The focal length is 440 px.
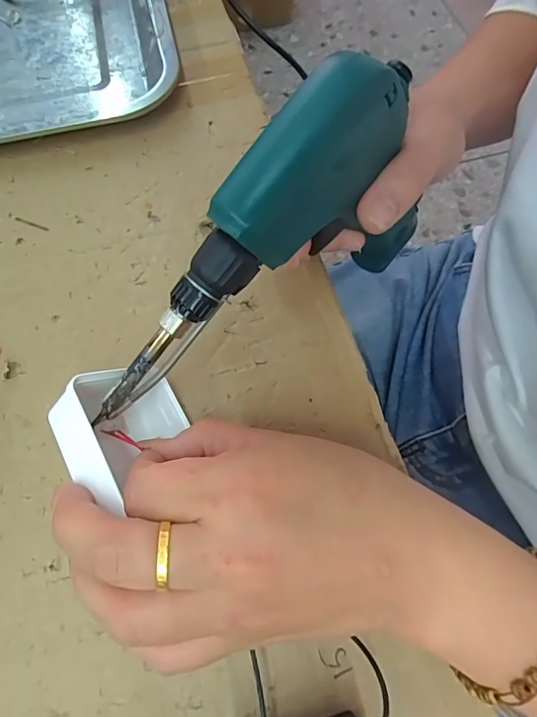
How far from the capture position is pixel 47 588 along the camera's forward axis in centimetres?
19.2

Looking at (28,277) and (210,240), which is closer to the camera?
(210,240)

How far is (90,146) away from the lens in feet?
0.885

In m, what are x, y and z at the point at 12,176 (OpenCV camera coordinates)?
(-0.169, -0.119, 0.259)

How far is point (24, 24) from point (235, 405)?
34.1 cm

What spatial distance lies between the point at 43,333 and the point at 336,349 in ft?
0.526

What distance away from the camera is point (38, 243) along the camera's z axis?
0.806ft

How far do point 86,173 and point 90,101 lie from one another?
61 mm

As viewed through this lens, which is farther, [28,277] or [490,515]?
[490,515]

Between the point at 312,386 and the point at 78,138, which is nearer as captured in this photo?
the point at 312,386

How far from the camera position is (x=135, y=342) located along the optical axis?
231 millimetres

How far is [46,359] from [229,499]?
0.144 meters

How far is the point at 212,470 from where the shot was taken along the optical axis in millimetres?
145

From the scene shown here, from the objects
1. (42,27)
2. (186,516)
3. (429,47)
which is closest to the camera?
(186,516)

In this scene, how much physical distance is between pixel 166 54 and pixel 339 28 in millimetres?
1660

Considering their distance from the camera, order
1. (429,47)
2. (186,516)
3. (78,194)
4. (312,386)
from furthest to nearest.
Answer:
(429,47) > (78,194) > (312,386) > (186,516)

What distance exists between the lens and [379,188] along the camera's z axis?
0.194m

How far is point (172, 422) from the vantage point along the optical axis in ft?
0.688

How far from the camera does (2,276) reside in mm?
237

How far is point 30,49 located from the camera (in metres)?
0.291

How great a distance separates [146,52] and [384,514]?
0.332 m

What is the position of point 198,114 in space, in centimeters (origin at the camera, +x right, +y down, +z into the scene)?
(-5.0, -17.0, 28.7)

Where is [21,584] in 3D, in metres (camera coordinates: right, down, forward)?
(-0.112, 0.100, 0.191)
